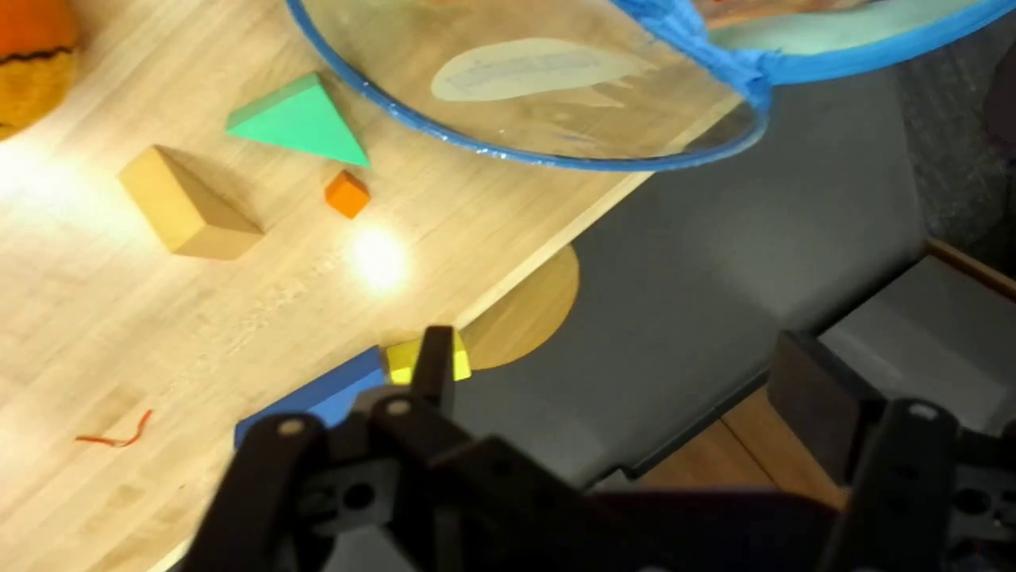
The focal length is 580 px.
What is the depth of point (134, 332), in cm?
49.3
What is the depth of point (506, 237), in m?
0.577
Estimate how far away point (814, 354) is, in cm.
14.2
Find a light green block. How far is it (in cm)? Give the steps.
Pixel: (301, 125)
Edge pixels: (296, 150), (314, 74)
Apparent size = sqrt((314 - 296)^2 + (150 - 74)^2) = 78 px
Actual size ≈ 5.6 cm
Depth = focal length * actual size / apparent size = 580 * 5.6 / 78 = 41.6 cm
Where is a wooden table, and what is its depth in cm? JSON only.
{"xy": [302, 295], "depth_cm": 52.9}
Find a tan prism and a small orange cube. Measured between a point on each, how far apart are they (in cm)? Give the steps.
Tan prism: at (186, 210), depth ≈ 41.1 cm
Small orange cube: at (347, 195), depth ≈ 46.8 cm
Gap in the image plane ≈ 9.9 cm
Depth gap = 46.8 - 41.1 = 5.7 cm
Distance = sqrt(gap in the image plane^2 + depth gap^2) = sqrt(9.9^2 + 5.7^2) = 11.4 cm
